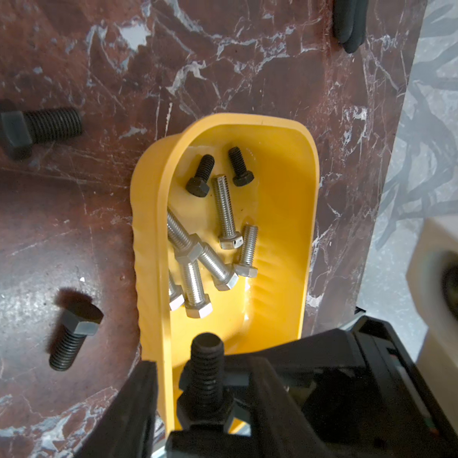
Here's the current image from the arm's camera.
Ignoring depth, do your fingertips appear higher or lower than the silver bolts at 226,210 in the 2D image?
lower
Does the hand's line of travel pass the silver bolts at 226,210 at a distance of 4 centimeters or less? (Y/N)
Y
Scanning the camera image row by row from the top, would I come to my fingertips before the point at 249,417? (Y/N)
Y
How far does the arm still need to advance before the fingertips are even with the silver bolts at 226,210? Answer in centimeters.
15
